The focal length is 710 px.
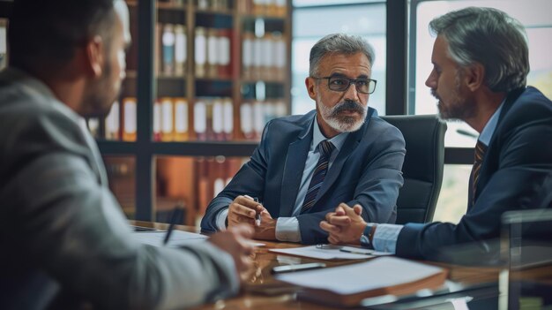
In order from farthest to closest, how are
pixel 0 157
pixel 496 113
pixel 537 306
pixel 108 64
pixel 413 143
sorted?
pixel 413 143, pixel 496 113, pixel 537 306, pixel 108 64, pixel 0 157

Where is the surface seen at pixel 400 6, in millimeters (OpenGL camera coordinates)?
(682, 809, -3854)

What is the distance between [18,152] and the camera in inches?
40.5

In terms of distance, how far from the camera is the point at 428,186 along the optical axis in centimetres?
265

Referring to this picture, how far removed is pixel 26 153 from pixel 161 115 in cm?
427

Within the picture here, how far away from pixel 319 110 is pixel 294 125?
0.12m

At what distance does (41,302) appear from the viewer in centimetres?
109

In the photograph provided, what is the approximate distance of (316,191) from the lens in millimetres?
2660

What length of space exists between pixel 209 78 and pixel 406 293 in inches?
168

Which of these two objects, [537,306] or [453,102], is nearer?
[537,306]

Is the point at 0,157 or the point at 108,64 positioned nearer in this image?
the point at 0,157

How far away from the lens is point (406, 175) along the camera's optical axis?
8.91 feet

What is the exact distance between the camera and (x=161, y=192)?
5941mm

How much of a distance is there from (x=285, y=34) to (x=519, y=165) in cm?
410

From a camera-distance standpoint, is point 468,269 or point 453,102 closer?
point 468,269

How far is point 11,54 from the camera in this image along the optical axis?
121 cm

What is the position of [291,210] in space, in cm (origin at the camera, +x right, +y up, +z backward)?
(6, -21, -271)

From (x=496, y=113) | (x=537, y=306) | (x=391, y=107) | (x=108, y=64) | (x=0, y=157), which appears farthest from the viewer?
(x=391, y=107)

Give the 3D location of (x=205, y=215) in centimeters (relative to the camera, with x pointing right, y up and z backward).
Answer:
(-26, -22, -261)

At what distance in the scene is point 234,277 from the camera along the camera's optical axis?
3.88 ft

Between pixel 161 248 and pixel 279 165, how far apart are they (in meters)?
1.71

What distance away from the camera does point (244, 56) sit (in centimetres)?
555

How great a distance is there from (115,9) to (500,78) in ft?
4.34
